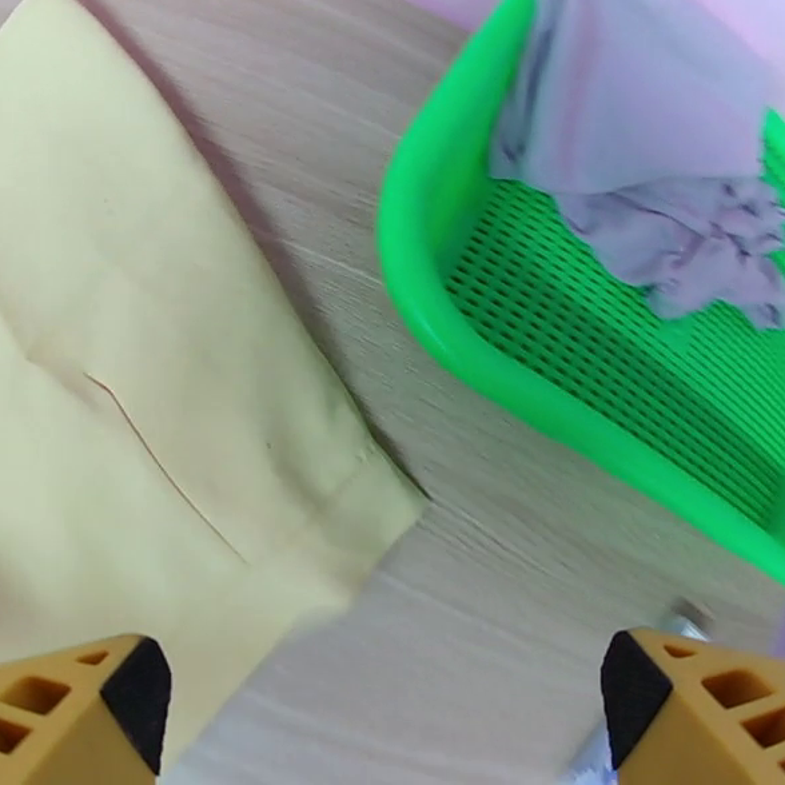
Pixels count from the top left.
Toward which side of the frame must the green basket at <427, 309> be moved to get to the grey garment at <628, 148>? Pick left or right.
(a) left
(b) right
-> (b) right
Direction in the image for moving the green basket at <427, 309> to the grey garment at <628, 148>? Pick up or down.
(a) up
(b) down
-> (a) up
